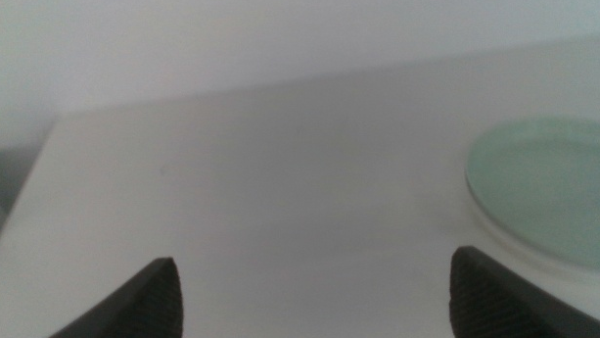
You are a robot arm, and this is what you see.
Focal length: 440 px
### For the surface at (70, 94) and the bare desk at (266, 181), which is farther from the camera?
the surface at (70, 94)

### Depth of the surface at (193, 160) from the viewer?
49.1 cm

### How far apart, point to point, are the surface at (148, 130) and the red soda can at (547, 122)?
not in frame

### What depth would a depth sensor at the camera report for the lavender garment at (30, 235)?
lavender garment not found

